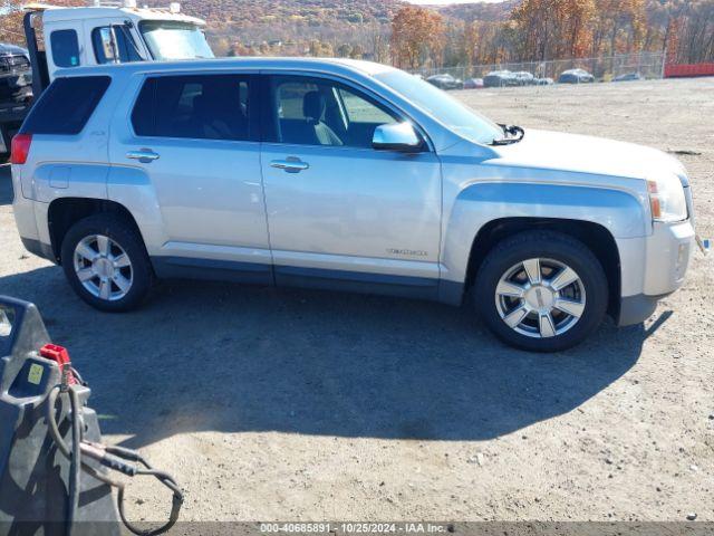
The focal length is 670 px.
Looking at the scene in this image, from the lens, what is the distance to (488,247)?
15.4 ft

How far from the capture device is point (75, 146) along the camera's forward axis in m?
5.23

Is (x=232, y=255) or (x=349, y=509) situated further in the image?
(x=232, y=255)

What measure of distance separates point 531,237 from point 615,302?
2.35 feet

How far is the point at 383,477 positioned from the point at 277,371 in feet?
4.34

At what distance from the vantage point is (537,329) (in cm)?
455

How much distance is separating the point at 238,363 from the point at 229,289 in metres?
1.52

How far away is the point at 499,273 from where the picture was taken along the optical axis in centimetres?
445

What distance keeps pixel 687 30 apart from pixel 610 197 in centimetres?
8703

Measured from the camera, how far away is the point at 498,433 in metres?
3.65

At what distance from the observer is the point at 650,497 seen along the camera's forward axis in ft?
10.2

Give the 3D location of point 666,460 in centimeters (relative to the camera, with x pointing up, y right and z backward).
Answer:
(-97, 156, -339)

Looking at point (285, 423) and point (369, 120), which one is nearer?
point (285, 423)

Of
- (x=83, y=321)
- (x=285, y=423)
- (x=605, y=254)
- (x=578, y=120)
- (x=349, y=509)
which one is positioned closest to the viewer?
(x=349, y=509)

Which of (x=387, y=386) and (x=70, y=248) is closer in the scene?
(x=387, y=386)

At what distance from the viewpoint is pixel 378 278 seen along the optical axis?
186 inches

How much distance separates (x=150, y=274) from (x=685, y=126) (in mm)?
16003

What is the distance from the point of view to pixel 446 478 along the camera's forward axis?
330cm

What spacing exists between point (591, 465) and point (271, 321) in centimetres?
268

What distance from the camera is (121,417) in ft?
12.7

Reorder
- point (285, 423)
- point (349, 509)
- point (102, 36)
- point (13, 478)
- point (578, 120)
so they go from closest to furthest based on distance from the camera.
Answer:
point (13, 478), point (349, 509), point (285, 423), point (102, 36), point (578, 120)

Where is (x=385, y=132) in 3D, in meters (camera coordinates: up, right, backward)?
(0.87, 0.18, -4.33)

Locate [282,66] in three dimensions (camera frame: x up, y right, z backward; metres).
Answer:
(1.46, -0.54, -4.86)
